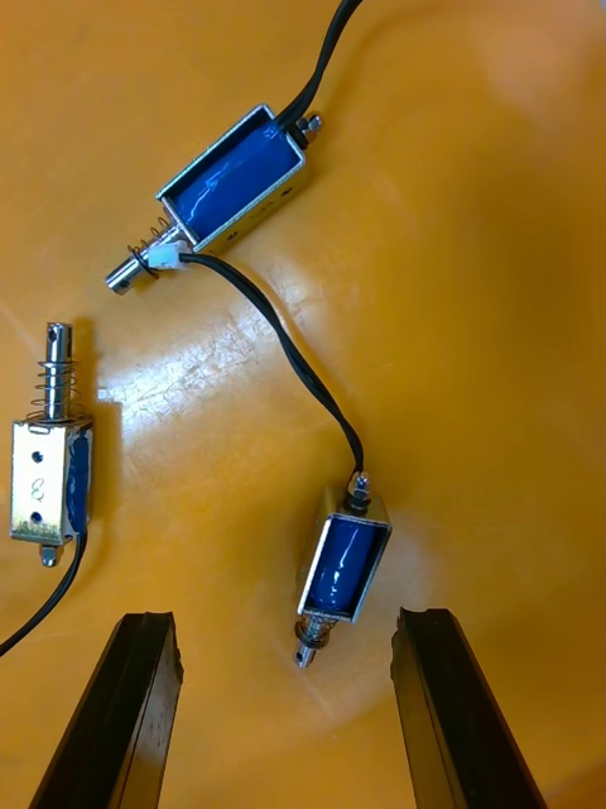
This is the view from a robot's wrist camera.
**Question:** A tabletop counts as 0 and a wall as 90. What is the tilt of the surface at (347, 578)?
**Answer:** ~10°.

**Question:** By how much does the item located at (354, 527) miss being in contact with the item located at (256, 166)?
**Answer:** ~2.3 inches.

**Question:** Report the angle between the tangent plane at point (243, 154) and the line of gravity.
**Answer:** ~80°.

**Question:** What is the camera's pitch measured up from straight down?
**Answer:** ~13°.

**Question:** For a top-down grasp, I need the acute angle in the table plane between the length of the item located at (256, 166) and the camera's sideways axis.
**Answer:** ~36°.

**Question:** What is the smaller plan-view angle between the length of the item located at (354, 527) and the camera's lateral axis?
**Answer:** ~75°.

